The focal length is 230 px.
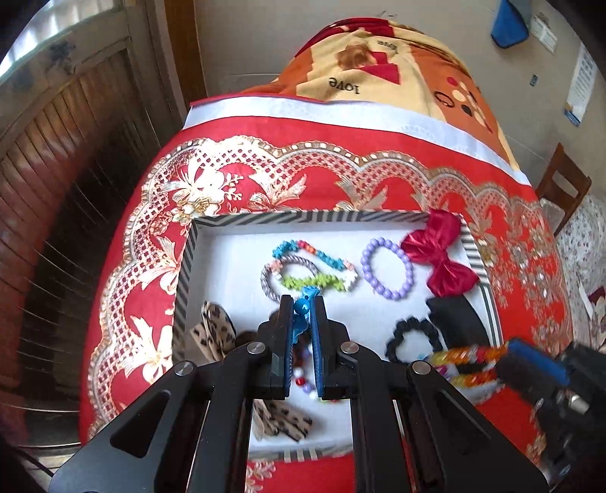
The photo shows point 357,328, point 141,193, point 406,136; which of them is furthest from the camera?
point 406,136

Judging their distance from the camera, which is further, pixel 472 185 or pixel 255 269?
pixel 472 185

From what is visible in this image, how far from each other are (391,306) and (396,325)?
2.2 centimetres

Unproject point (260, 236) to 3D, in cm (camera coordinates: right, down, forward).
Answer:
(-4.4, -1.4, 25.5)

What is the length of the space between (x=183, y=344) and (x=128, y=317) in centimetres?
9.5

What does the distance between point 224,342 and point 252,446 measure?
0.10m

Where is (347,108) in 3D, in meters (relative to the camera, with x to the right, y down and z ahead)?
(0.073, -0.212, 0.304)

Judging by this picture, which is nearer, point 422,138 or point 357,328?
point 357,328

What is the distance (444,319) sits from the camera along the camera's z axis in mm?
200

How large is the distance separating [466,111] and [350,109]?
267 millimetres

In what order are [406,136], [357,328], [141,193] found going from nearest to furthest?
[357,328] → [141,193] → [406,136]

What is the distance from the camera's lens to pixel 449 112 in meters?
0.31

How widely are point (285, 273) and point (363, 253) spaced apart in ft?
0.29

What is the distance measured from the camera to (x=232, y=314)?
0.21 meters

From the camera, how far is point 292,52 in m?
0.45

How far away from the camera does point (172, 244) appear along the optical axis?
0.816 feet

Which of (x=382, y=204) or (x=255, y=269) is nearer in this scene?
(x=255, y=269)

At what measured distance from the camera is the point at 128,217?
0.26m

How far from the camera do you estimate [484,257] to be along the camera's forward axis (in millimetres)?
268

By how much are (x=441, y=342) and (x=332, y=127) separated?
30.9 cm

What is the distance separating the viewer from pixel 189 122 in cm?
31.5

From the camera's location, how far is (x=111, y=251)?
23.6 cm

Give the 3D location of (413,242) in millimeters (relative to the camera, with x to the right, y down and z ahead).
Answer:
(130, -6, 246)
